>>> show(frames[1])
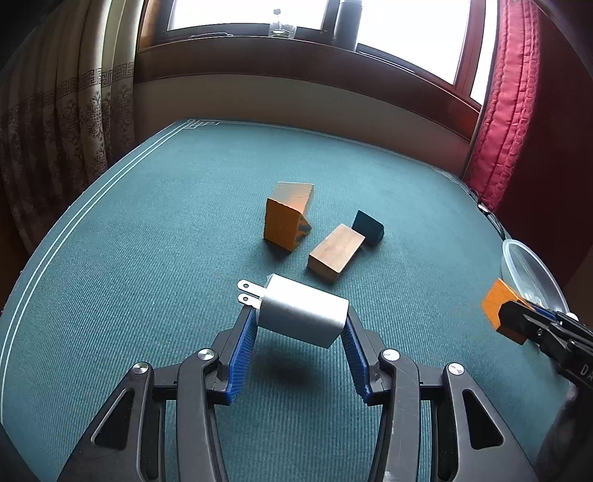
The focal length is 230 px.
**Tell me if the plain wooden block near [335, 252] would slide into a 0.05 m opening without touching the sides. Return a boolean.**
True

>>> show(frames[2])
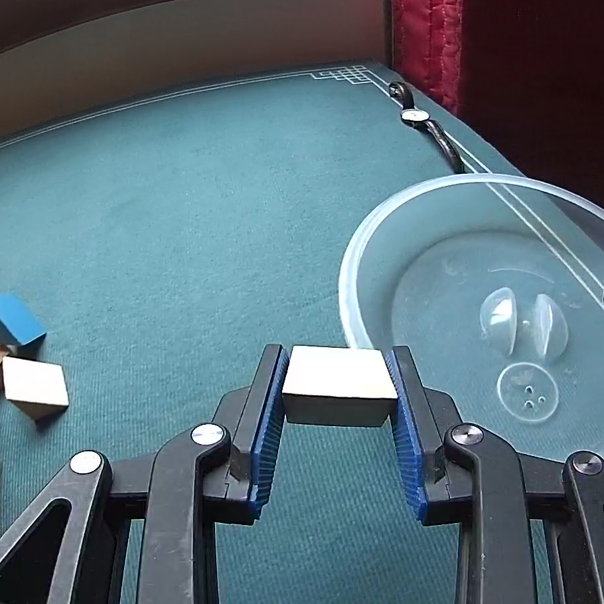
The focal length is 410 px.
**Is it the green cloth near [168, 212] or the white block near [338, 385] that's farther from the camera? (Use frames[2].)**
The green cloth.

